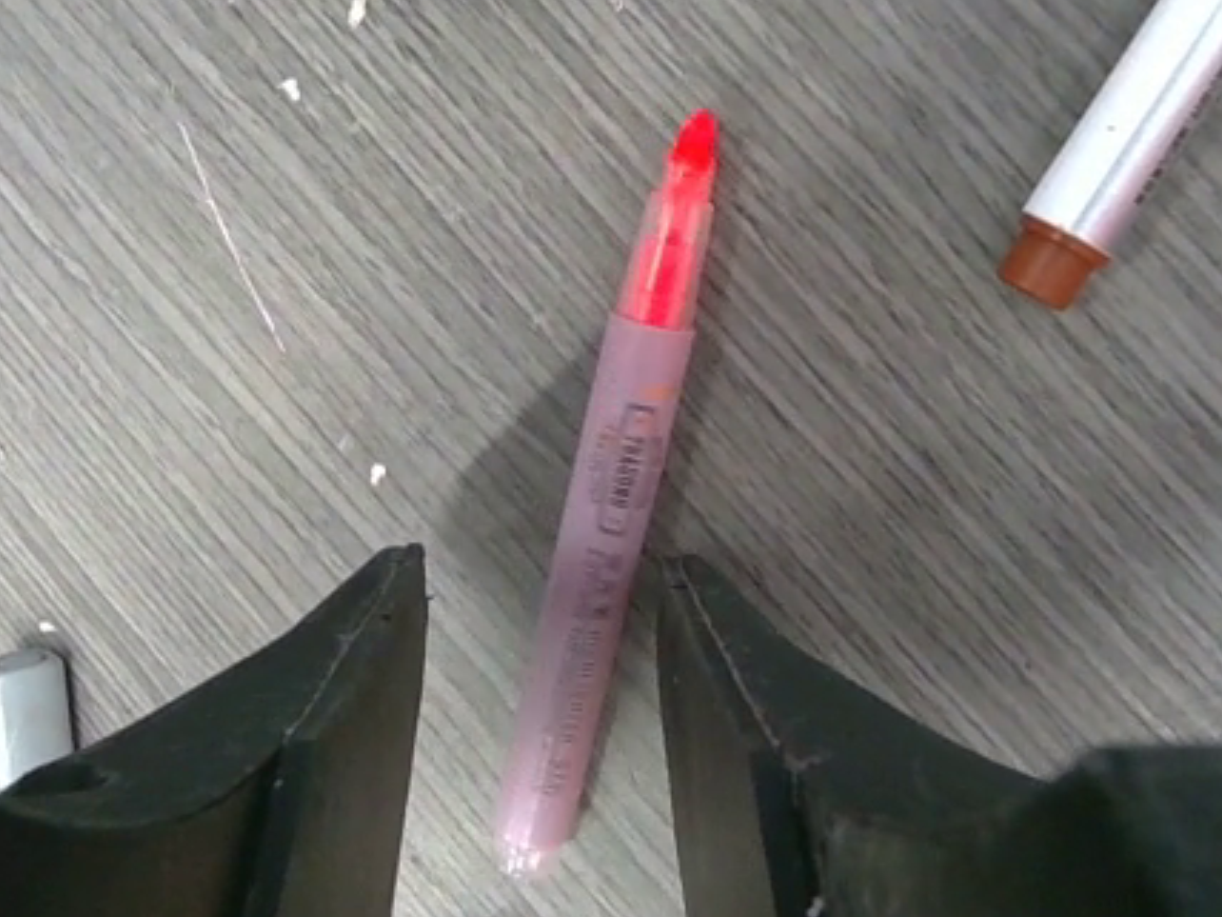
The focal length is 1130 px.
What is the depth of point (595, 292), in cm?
14.8
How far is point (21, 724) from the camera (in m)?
0.187
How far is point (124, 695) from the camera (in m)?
0.189
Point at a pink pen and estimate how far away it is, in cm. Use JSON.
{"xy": [643, 358], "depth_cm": 14.1}
